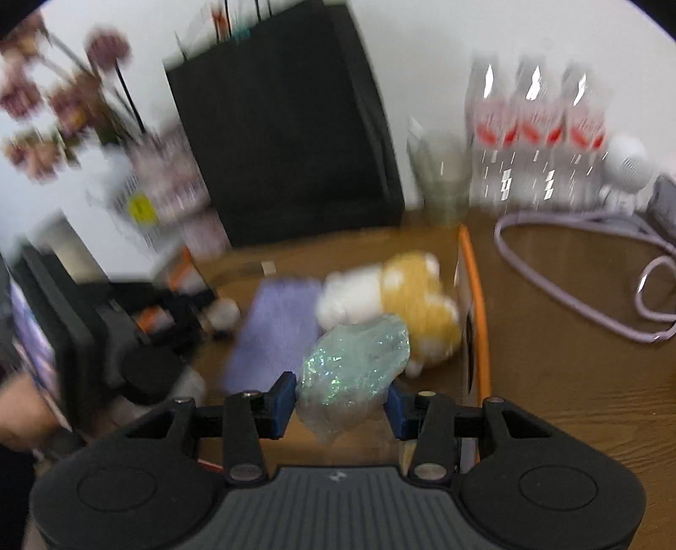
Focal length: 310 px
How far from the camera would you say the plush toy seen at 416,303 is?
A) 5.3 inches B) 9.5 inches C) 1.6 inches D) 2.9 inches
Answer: B
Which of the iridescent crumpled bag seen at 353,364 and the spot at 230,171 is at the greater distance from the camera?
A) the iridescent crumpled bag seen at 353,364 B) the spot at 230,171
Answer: B
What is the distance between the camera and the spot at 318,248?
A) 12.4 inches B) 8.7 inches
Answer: A
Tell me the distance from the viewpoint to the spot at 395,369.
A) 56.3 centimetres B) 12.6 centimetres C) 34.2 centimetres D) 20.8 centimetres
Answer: B
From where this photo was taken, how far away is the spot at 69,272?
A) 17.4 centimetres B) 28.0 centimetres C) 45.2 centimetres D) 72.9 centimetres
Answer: B
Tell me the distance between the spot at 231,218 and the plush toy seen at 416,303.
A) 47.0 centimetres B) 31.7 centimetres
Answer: B
